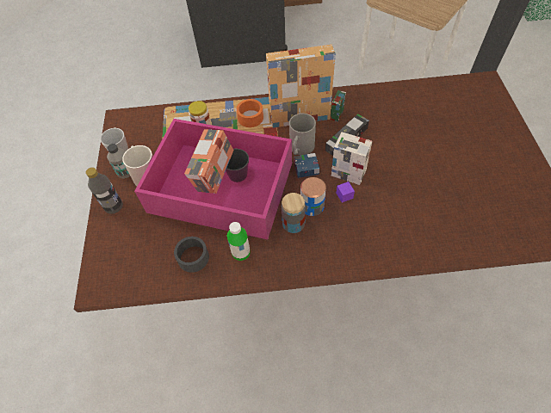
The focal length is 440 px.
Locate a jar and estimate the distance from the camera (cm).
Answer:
(199, 113), 146.9 cm

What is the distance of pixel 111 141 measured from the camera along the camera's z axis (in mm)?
1473

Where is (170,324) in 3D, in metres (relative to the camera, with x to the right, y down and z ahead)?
(-0.451, 0.511, 1.876)

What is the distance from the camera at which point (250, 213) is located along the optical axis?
1.22 m

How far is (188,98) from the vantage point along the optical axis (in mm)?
2632

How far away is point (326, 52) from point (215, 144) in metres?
0.44

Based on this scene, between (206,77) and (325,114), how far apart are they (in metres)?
1.42

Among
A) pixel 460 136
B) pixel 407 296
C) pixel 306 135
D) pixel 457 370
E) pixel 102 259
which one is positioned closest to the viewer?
pixel 102 259

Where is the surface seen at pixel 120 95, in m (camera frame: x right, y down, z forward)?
(-0.954, -0.679, 2.670)

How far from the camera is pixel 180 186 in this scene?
1425mm

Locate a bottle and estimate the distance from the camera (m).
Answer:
(103, 191), 1.287 m

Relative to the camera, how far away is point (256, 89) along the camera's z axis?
265.1 centimetres

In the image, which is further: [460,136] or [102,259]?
[460,136]

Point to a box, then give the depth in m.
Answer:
[306, 165], 1.409 m

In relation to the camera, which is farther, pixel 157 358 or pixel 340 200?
pixel 157 358

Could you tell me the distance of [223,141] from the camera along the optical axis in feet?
4.31

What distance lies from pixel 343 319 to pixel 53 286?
4.330ft

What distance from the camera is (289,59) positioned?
4.327 ft

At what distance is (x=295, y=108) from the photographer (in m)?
1.49

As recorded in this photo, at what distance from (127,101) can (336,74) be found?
50.59 inches
